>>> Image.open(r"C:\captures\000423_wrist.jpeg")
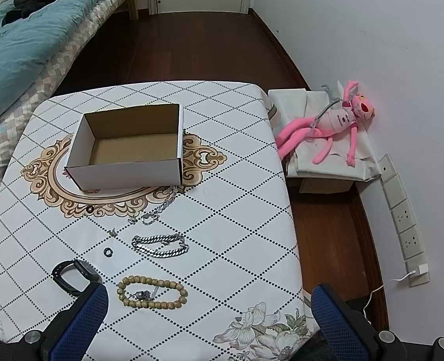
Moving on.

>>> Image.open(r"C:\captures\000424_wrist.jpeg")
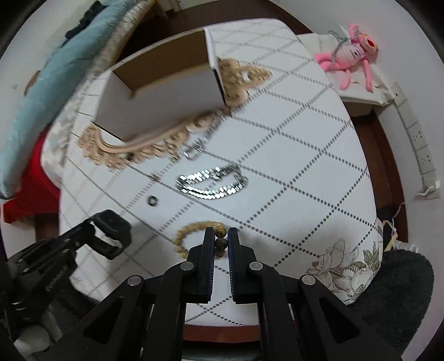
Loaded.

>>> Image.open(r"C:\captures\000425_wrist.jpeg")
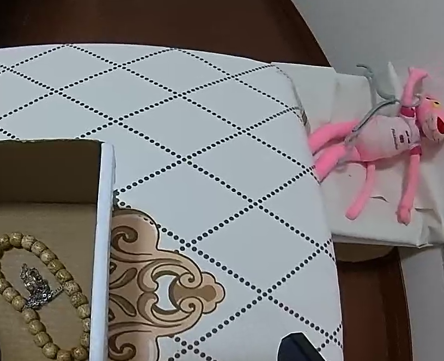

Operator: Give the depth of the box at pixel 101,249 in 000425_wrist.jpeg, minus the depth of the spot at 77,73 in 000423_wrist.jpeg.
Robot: -113.7 cm
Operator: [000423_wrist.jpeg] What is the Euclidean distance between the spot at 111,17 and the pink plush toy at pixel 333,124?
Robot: approximately 228.2 cm
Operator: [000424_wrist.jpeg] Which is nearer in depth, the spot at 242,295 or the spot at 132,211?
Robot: the spot at 242,295
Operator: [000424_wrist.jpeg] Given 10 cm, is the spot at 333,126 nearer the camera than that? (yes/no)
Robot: no
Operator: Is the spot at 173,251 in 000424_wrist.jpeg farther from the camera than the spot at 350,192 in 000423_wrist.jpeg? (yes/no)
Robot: no
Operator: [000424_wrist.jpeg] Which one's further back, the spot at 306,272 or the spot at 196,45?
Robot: the spot at 196,45
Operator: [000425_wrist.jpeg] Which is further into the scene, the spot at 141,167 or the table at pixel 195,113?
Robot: the table at pixel 195,113
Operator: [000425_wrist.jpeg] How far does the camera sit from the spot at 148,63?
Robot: approximately 29.8 cm
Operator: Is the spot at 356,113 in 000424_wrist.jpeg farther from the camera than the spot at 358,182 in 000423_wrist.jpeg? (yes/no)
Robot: no
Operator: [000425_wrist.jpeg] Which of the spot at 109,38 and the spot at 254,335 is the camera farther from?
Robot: the spot at 109,38
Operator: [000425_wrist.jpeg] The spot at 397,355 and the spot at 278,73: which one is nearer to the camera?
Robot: the spot at 278,73
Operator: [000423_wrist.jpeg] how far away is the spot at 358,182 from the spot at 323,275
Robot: approximately 39.0 cm
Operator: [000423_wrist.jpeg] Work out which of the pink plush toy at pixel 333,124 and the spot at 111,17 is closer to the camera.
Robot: the pink plush toy at pixel 333,124
